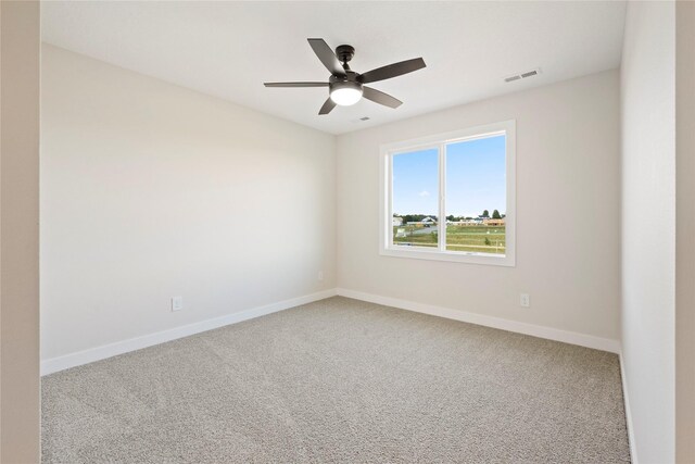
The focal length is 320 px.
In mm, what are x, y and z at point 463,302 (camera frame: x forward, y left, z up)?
(3863, -1387, -846)

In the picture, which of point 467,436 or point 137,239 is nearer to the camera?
point 467,436

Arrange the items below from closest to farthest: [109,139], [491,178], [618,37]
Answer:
[618,37] < [109,139] < [491,178]

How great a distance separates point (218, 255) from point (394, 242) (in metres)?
2.39

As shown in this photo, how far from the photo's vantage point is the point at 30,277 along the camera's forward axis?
2.26 ft

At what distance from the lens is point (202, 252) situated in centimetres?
353

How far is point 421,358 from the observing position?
9.34ft

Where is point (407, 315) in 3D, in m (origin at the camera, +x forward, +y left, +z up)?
(4.08, -0.76, -1.06)

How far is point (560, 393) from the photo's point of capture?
2242mm

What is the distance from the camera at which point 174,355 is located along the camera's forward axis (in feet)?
9.46

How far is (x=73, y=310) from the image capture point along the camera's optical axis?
2.68m

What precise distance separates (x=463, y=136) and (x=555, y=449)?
314 cm

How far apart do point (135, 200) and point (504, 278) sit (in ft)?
12.6

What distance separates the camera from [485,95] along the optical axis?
3.50 m

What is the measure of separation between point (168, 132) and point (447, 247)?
3.43 metres

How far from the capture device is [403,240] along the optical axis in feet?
15.2

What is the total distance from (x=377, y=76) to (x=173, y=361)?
2.88 m

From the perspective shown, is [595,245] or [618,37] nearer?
[618,37]

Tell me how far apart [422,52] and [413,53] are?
8cm

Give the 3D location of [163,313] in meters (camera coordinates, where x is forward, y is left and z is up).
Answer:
(3.24, 1.85, -0.82)

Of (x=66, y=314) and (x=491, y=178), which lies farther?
(x=491, y=178)

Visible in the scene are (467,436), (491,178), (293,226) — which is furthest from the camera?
(293,226)

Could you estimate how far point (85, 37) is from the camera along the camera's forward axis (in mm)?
2447
